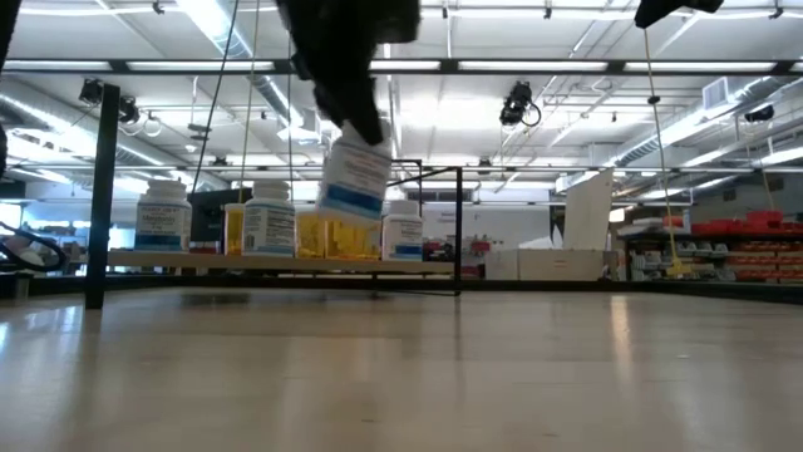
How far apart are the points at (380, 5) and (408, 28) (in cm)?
3.9
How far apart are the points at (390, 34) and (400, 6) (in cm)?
4.0
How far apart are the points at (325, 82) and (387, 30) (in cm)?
9.7
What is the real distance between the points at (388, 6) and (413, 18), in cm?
2.7
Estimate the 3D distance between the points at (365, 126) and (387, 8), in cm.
9.7
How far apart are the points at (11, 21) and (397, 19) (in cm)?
37.5
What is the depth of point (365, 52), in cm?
29.8
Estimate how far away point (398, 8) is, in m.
0.321
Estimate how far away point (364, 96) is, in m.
0.304
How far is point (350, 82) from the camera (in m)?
0.303
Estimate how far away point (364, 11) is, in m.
0.314
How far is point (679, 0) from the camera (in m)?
0.420
